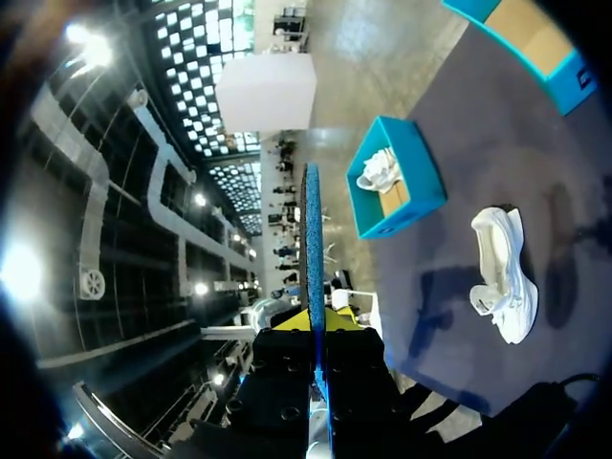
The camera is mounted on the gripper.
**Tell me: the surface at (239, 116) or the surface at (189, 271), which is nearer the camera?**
the surface at (239, 116)

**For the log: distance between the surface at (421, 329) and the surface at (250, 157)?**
8.03 m

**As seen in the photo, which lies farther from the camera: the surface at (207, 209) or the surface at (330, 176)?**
the surface at (207, 209)

